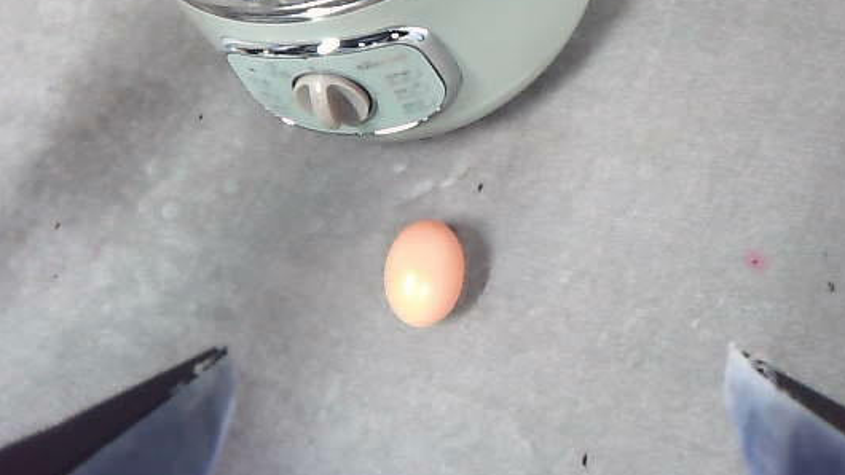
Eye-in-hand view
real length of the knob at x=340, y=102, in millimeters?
approx. 39 mm

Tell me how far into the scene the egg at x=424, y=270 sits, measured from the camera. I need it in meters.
approx. 0.374 m

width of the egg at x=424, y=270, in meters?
approx. 0.042 m

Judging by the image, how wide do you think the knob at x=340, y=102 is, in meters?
approx. 0.027 m

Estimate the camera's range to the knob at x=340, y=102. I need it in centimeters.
approx. 36.3 cm

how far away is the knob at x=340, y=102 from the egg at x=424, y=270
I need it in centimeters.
approx. 9.6 cm

